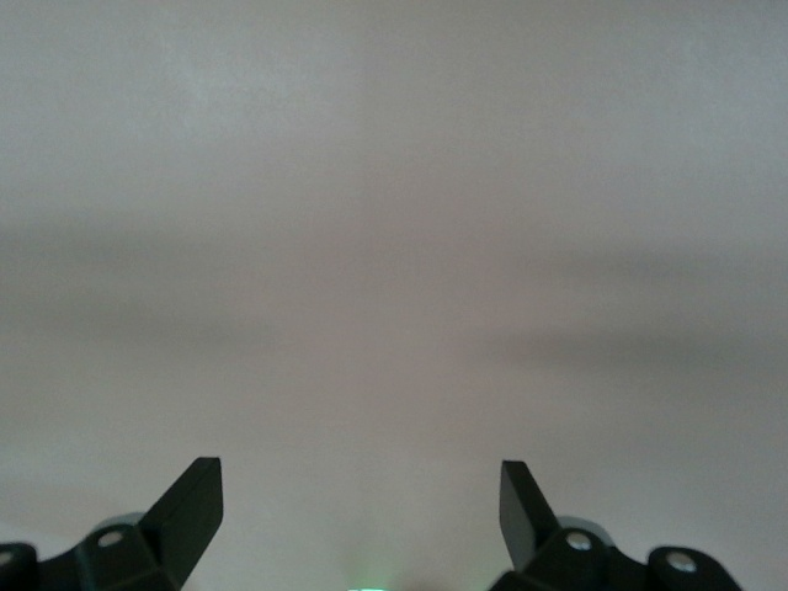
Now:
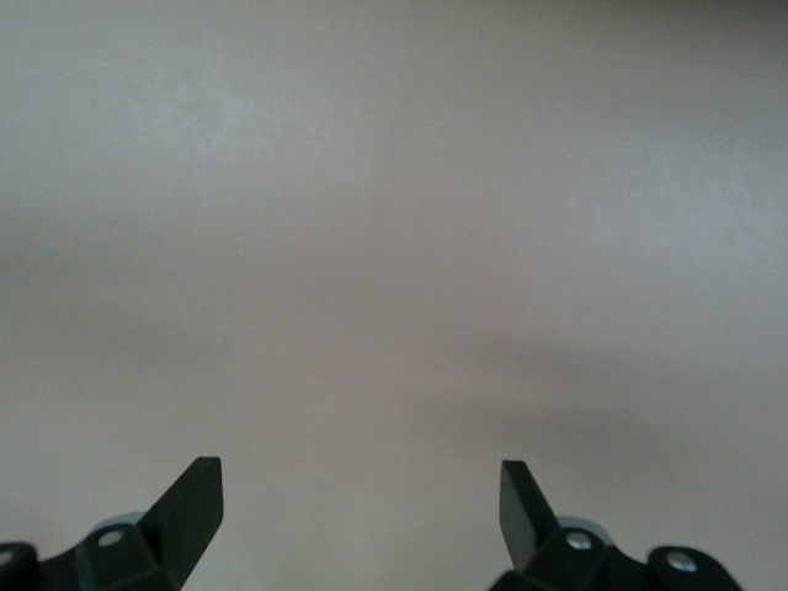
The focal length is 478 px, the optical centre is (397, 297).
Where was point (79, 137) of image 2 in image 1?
[57, 144]
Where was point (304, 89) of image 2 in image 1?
[264, 46]
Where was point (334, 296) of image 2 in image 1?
[338, 262]
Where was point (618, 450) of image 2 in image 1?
[667, 379]
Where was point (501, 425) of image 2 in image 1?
[534, 369]
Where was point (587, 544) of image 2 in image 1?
on the gripper
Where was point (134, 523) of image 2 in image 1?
on the gripper
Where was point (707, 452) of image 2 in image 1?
[770, 370]
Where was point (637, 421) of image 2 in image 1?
[684, 347]
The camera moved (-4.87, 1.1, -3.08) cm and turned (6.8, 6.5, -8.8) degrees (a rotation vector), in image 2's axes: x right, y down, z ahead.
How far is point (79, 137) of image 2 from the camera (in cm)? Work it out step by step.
In image 1: (57, 144)
Lens distortion: small
Without the rotation = (57, 144) rotated by (-6.8, -6.5, 8.8) degrees = (9, 137)
Shift in x = 9 - 79 = -70 px
Pixels from centre = 9 - 397 = -388 px
Depth = (focal length * move right - pixels from centre * move ahead) / shift = (478 * (-4.87) - (-388) * (-3.08)) / (-70) = (-2327.86 - 1195.04) / (-70) = -3522.9 / (-70) = 50.3 cm
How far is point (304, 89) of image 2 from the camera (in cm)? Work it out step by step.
In image 1: (264, 46)
Lens distortion: small
Without the rotation = (264, 46) rotated by (-6.8, -6.5, 8.8) degrees = (248, 87)
Shift in x = 248 - 304 = -56 px
Pixels from centre = 248 - 397 = -149 px
Depth = (focal length * move right - pixels from centre * move ahead) / shift = (478 * (-4.87) - (-149) * (-3.08)) / (-56) = (-2327.86 - 458.92) / (-56) = -2786.78 / (-56) = 49.8 cm
